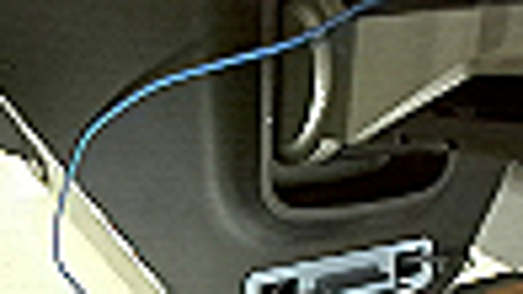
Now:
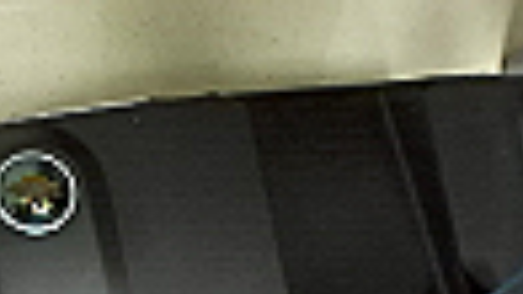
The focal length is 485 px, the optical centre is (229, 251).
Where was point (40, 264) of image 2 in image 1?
out of view
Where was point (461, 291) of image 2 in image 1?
out of view
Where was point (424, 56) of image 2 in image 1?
out of view
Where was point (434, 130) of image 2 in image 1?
out of view
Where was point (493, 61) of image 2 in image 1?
out of view
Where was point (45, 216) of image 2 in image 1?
out of view
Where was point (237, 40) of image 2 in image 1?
out of view
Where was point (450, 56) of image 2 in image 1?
out of view
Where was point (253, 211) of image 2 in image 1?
out of view
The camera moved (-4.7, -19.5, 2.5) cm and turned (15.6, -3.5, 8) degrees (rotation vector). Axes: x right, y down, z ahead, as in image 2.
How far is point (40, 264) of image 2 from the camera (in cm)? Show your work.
In image 1: out of view, so can't triangulate
Estimated depth ≈ 33.0 cm
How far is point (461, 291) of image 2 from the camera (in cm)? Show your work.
In image 1: out of view, so can't triangulate
Estimated depth ≈ 46.9 cm
